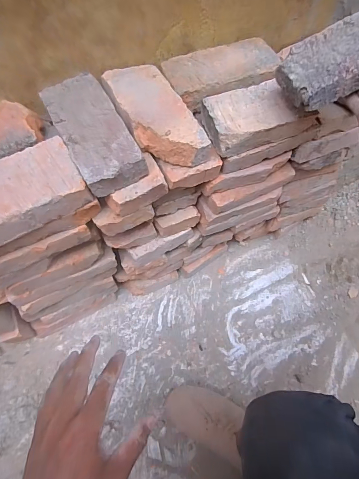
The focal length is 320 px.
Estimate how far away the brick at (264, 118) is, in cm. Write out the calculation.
Endpoints: (214, 146), (313, 115)
True size ≈ 15.9 cm
Size in the image = √((313 - 214)² + (146 - 115)²) = 104 px
Depth = focal length × true size / size in the image = 320 × 15.9 / 104 = 48.9 cm
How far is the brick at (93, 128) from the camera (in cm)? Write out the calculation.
Endpoints: (65, 80), (124, 187)
True size ≈ 16.9 cm
Size in the image = √((124 - 65)² + (187 - 80)²) = 122 px
Depth = focal length × true size / size in the image = 320 × 16.9 / 122 = 44.3 cm
